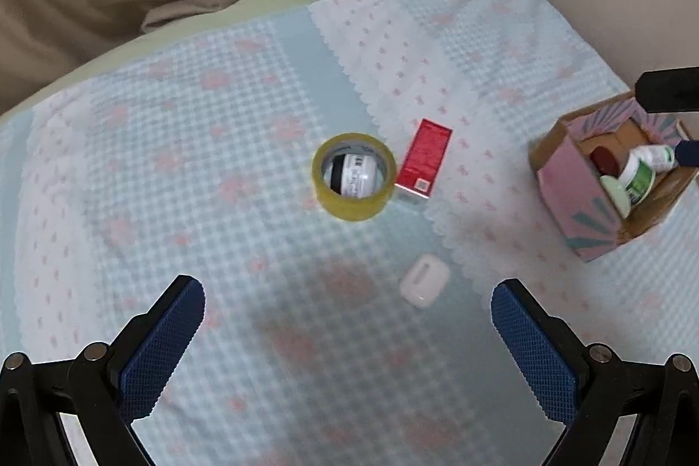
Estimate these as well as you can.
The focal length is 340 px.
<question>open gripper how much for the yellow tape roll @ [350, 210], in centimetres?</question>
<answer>roughly 9.2 centimetres</answer>
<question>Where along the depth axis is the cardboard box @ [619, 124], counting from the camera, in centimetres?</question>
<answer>roughly 44.7 centimetres</answer>
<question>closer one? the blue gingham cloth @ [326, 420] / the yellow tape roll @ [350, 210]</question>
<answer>the blue gingham cloth</answer>
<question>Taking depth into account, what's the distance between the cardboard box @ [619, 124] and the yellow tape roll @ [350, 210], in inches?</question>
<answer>roughly 19.1 inches</answer>
